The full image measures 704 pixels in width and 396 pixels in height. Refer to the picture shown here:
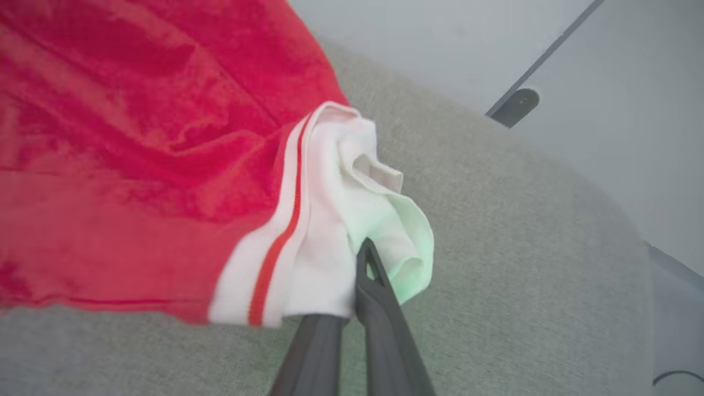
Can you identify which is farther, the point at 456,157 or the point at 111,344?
the point at 456,157

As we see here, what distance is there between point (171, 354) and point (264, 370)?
51 millimetres

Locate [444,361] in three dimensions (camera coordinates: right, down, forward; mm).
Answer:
(61, 107, 174)

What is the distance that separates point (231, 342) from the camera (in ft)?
0.492

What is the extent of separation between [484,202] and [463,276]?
0.226 feet

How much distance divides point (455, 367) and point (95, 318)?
8.43 inches

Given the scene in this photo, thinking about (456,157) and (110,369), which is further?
(456,157)

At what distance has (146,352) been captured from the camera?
0.140m

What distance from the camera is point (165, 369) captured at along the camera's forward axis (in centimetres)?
14.0

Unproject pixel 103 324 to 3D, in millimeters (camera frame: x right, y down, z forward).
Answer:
(-134, 69, 140)

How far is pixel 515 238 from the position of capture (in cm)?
22.1

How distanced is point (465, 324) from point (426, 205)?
0.290 feet

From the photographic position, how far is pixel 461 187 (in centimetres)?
22.9

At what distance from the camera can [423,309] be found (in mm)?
184

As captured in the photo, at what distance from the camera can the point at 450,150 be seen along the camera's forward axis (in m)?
0.243

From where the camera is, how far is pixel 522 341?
0.628 feet

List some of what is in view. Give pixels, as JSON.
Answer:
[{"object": "dark fitting", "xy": [517, 104]}, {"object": "garment", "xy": [137, 137]}]

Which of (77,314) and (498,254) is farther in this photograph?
(498,254)
